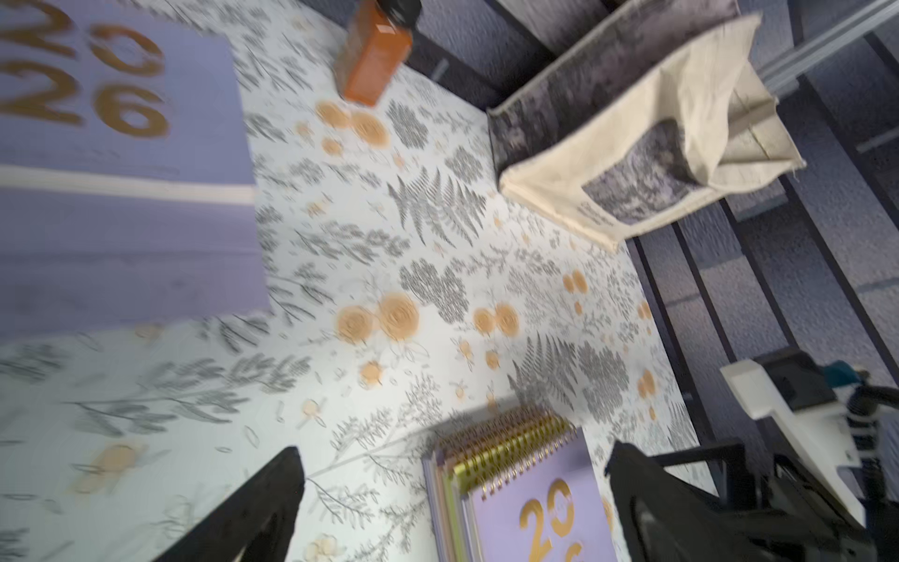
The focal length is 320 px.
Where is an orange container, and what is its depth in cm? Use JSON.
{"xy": [376, 49], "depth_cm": 28.7}
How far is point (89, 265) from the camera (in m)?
0.17
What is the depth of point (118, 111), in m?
0.19
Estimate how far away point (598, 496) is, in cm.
28.7
